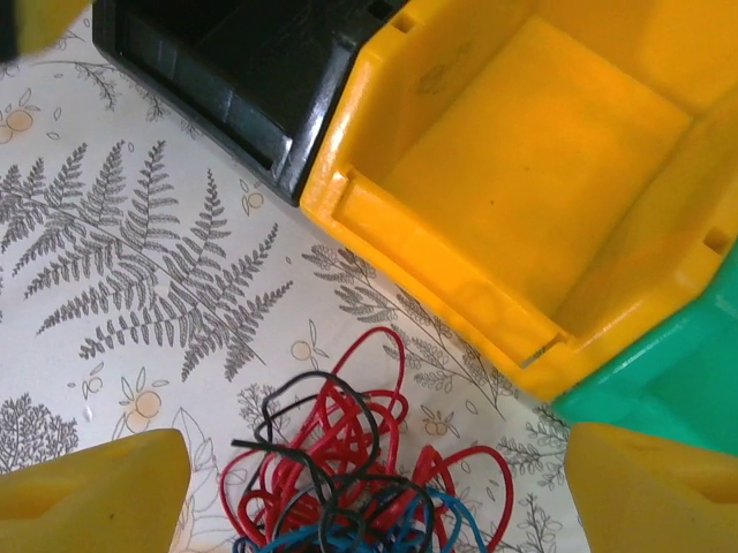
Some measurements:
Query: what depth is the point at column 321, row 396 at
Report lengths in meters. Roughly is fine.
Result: Around 0.18 meters
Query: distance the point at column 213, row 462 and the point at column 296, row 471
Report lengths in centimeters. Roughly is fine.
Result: Around 4 centimeters
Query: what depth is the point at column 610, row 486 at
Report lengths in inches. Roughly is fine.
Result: Around 3 inches
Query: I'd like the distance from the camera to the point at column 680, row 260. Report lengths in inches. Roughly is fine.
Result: Around 5 inches
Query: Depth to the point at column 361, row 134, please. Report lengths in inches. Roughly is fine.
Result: Around 6 inches
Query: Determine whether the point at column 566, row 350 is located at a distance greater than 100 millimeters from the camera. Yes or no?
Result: Yes
